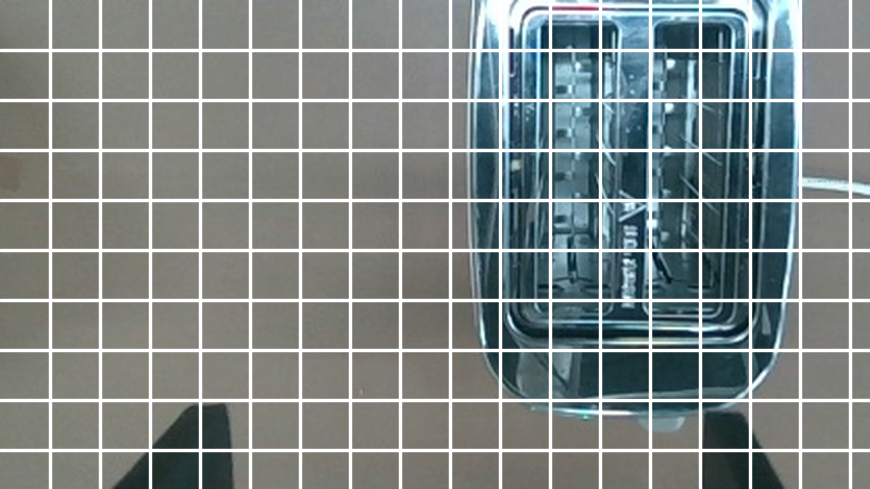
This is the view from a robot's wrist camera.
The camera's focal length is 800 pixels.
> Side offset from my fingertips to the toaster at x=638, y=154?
6.5 centimetres right.
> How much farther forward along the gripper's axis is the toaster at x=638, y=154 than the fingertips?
About 21.4 centimetres.
